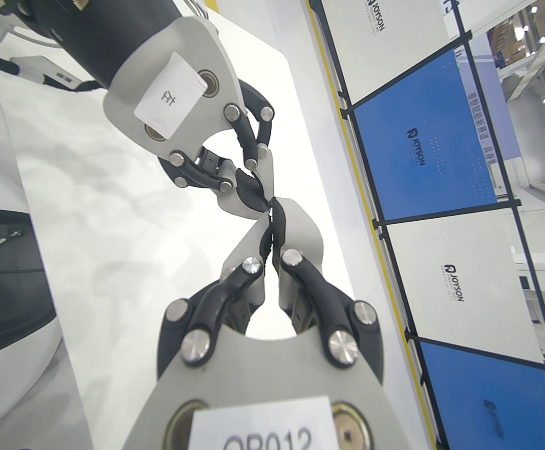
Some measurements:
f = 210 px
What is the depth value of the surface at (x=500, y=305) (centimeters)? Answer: I'd say 159.9 cm.
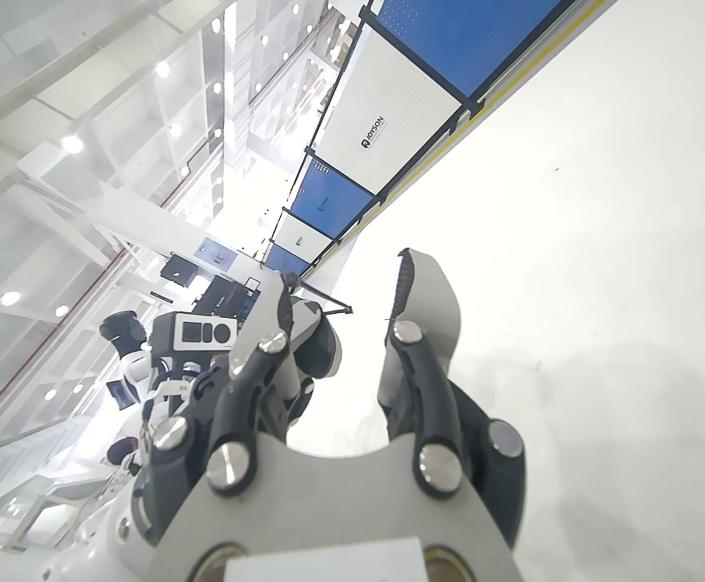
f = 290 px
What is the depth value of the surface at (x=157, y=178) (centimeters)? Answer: I'd say 478.8 cm.
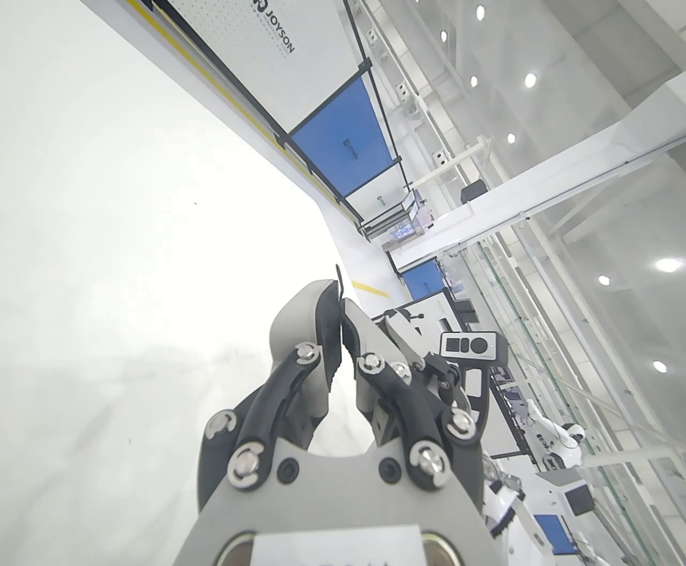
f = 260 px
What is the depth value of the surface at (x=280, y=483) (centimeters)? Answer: I'd say 6.0 cm.
